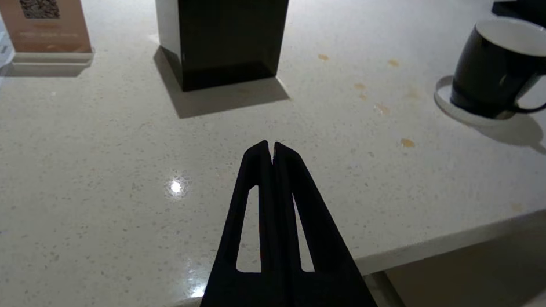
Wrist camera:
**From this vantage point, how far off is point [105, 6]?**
Approximately 61.7 cm.

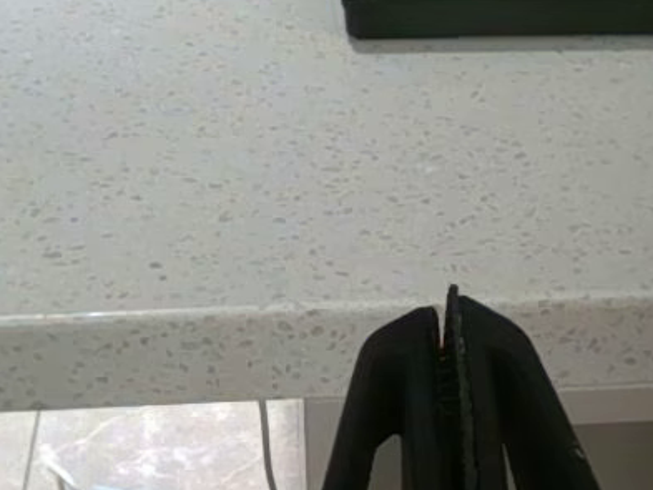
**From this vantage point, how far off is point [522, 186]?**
Approximately 37.4 cm.

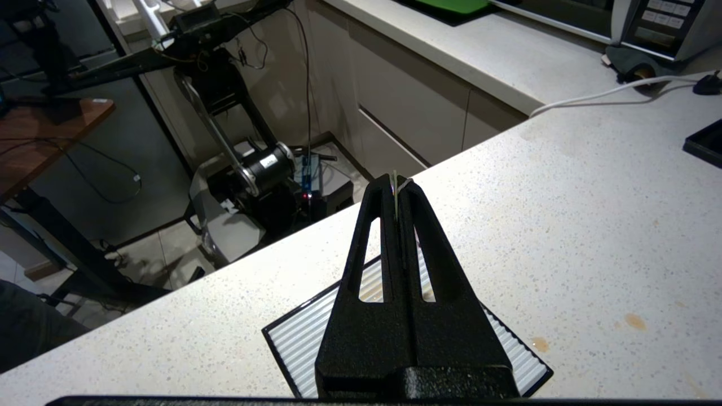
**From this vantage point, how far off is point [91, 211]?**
Approximately 156.3 cm.

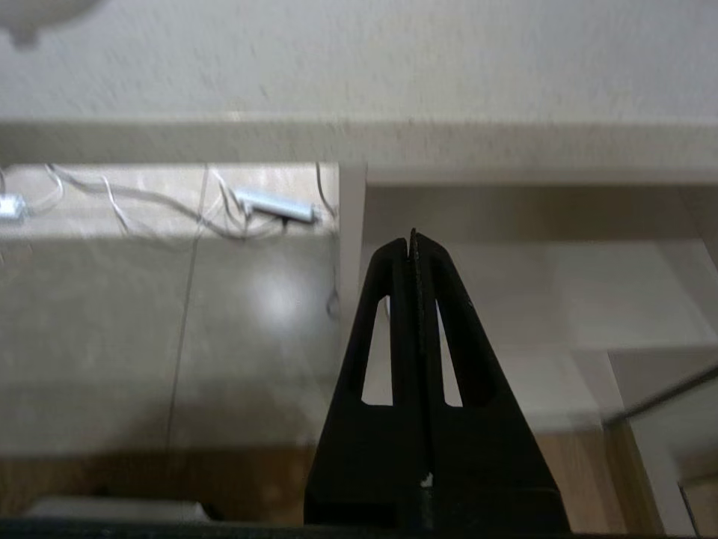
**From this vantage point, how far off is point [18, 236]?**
Approximately 118.0 cm.

